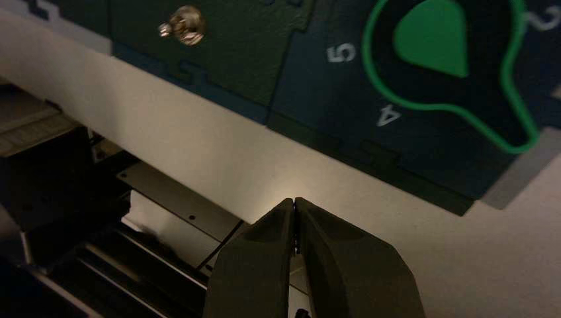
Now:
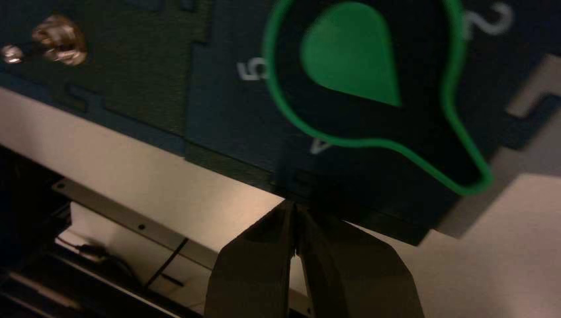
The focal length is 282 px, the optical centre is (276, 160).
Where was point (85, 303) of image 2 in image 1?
[145, 277]
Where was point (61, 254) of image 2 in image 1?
[127, 233]
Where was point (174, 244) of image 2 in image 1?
[221, 235]
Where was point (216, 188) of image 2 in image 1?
[279, 169]
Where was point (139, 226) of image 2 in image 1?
[189, 217]
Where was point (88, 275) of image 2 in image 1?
[148, 254]
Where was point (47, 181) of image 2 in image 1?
[113, 171]
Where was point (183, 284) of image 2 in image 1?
hidden
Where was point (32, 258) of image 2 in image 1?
[102, 233]
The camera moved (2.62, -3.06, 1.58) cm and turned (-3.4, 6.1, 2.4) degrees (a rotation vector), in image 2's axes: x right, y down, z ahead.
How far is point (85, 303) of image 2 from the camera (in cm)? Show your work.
Same point in image 1: (145, 277)
Lens distortion: small
Corrected for the turn = (145, 277) rotated by (3.4, -6.1, -2.4) degrees = (115, 270)
Disparity in y = 270 − 303 = -33 px
Pixels from centre = 270 − 160 = 110 px
Depth = (focal length × move down − pixels from centre × move ahead) ÷ disparity = (282 × (-3.06) − 110 × 1.58) ÷ (-33) = (-862.92 − 173.8) ÷ (-33) = -1036.72 ÷ (-33) = 31.4 cm
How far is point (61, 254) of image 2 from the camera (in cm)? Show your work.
Same point in image 1: (127, 233)
Lens distortion: small
Corrected for the turn = (127, 233) rotated by (3.4, -6.1, -2.4) degrees = (92, 227)
Disparity in x = 92 − 61 = 31 px
Pixels from centre = 92 − 276 = -184 px
Depth = (focal length × move right − pixels from centre × move ahead) ÷ disparity = (282 × 2.62 − (-184) × 1.58) ÷ 31 = (738.84 − (-290.72)) ÷ 31 = 1029.56 ÷ 31 = 33.2 cm
